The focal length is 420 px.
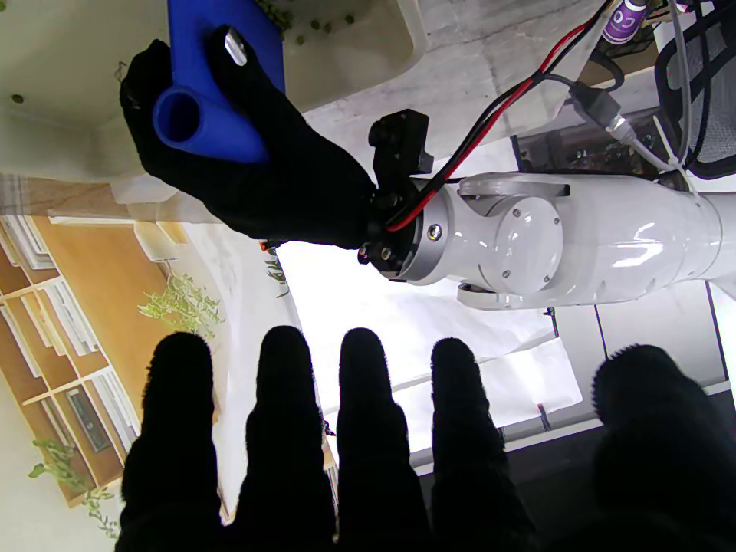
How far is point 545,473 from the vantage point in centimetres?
276.8

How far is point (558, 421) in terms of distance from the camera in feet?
8.967

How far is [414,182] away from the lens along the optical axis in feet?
0.938

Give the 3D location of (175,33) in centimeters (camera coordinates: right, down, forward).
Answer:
(-8.1, -10.2, 18.1)

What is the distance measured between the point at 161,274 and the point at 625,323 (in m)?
2.511

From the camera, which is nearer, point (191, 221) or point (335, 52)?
point (335, 52)

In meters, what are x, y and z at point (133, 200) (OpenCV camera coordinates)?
(-0.269, -0.087, 0.497)

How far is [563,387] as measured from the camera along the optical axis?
1.816 m

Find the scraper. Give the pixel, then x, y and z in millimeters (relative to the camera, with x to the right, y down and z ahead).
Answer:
(217, 85), at (-72, -92, 206)

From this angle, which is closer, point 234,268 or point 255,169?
point 255,169

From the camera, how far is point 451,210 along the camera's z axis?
0.281 m

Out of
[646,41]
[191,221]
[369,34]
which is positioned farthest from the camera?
[646,41]

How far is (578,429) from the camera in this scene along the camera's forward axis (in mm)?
2724

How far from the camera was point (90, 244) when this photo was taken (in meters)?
0.609

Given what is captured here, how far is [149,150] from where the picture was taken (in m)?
0.200

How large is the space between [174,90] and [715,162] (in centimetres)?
169.4

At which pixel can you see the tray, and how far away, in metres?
(370, 46), 0.307 metres

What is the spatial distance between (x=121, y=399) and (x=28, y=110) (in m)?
0.358

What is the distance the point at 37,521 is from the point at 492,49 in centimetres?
63.0
